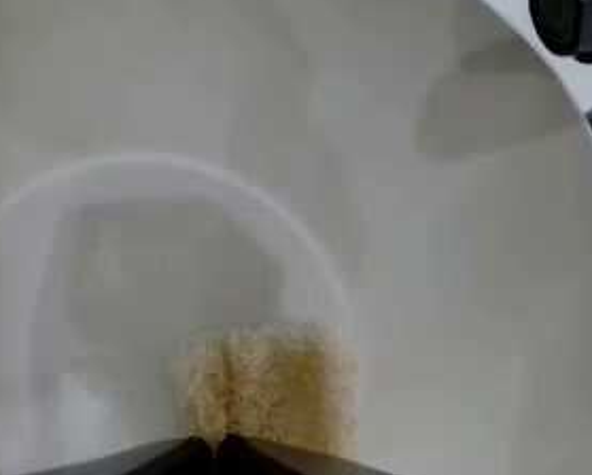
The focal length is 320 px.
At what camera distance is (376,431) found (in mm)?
108

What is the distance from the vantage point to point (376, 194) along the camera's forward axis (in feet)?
0.370

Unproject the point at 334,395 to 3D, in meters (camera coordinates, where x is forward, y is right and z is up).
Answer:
(0.117, 0.017, -0.061)

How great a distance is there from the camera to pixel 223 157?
104mm

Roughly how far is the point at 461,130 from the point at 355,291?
0.219ft

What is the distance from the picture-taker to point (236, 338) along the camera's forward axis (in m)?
0.111

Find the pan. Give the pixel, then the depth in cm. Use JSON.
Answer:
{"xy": [138, 109], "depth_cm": 9.6}

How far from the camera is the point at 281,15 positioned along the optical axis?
0.324 feet

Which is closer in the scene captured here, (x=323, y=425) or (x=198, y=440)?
(x=198, y=440)

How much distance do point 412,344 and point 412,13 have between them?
0.112m

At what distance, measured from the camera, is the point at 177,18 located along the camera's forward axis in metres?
0.094

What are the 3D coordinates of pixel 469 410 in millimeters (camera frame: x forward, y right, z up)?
(110, 70, -63)

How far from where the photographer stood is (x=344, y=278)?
0.372 feet

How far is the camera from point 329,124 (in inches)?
4.27

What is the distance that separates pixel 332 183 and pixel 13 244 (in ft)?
0.370

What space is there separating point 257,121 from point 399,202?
0.055 meters
